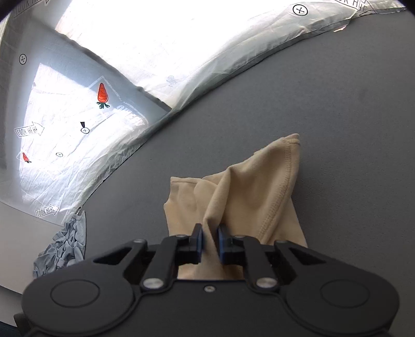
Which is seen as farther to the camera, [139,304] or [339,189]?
[339,189]

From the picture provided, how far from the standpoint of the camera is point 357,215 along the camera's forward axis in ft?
0.443

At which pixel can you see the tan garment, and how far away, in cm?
(249, 197), 14.6 cm

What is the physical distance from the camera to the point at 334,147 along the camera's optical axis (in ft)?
0.570

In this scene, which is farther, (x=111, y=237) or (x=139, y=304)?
(x=111, y=237)

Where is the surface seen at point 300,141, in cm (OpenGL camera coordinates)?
(10.3, 4.5, -20.4)

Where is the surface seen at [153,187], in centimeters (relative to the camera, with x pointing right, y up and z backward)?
(-11.0, -1.5, -36.0)

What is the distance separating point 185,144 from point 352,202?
286 mm

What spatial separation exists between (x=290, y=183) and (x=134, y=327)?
0.130 meters

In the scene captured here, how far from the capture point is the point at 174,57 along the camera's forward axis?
0.312 meters

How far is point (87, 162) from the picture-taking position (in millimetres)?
567

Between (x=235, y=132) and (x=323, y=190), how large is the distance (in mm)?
156

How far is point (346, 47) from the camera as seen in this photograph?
0.195 meters

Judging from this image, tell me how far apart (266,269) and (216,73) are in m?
0.376

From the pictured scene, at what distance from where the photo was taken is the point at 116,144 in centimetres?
51.7

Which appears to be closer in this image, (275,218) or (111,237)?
(275,218)

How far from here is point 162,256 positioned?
2.96 inches

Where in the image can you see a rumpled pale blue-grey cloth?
(65,246)

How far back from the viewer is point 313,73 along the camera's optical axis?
225 mm
